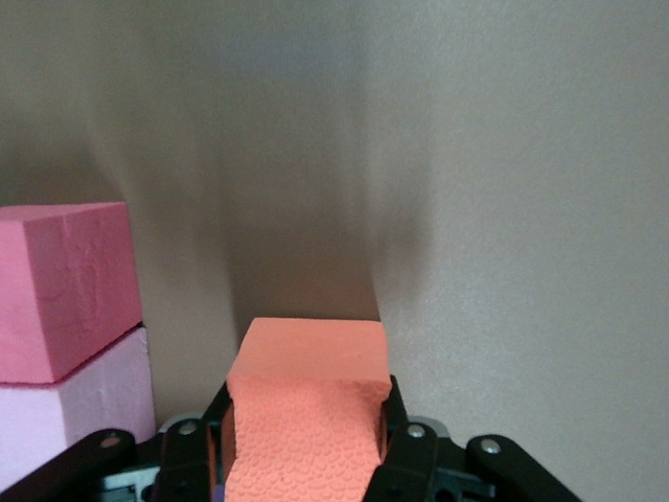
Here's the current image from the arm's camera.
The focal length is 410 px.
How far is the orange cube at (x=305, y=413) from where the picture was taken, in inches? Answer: 5 in
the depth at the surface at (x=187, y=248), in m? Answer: 0.19 m
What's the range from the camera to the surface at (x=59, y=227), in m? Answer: 0.15 m
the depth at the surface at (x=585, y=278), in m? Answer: 0.18 m
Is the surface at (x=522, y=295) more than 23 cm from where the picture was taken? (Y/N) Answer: N
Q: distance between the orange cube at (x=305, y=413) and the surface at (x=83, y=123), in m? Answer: 0.16 m
